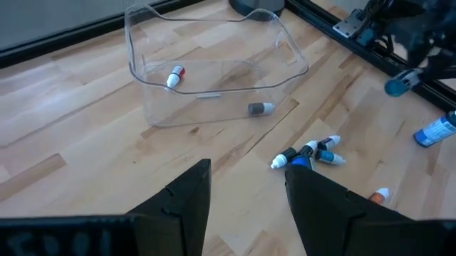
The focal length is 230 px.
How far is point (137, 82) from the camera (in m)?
0.397
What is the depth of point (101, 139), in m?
0.327
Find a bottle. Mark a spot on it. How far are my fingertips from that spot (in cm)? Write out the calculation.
Where the fingertips would meet: pixel (251, 170), depth ~ 11.0 cm
Bottle: pixel (439, 130), depth ~ 42.1 cm
Forward = object depth - fingertip depth = 42.1 - 11.0 = 31.1 cm
Right of the fingertips ~ 37.6 cm
Down from the fingertips ~ -1.9 cm
Distance = sqrt(forward**2 + right**2 + down**2) = sqrt(31.1**2 + 37.6**2 + (-1.9)**2) = 48.8 cm
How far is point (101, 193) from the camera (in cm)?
28.9
